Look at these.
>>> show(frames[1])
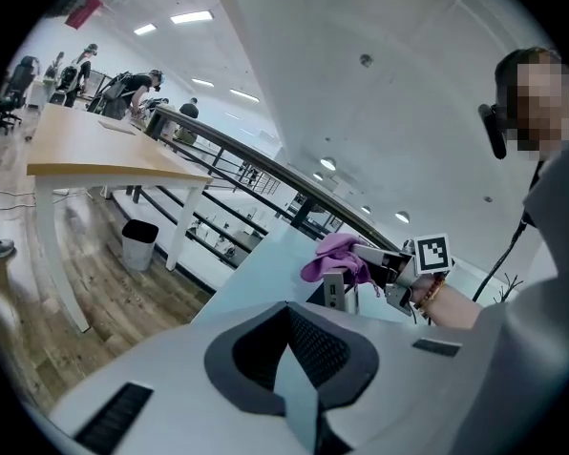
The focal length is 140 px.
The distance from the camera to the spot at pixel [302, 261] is 427 millimeters.
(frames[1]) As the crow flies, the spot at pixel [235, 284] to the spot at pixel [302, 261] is 255 millimeters.
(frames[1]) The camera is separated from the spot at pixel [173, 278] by 878 millimeters.
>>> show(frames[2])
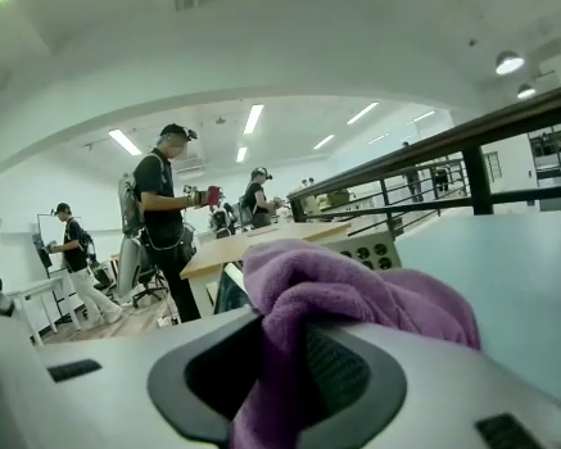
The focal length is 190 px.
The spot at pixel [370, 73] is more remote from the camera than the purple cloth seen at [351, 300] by 1981 millimeters.
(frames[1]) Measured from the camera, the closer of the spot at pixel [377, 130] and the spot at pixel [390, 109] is the spot at pixel [390, 109].
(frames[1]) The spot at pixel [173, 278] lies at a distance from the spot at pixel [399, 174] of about 5378 millimeters.
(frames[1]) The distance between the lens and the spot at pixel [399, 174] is 3508 millimeters.
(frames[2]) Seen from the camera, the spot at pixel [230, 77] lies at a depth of 1578 millimeters.
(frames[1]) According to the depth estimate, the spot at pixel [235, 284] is 207 millimeters from the camera.
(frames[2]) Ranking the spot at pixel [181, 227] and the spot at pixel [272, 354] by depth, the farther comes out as the spot at pixel [181, 227].
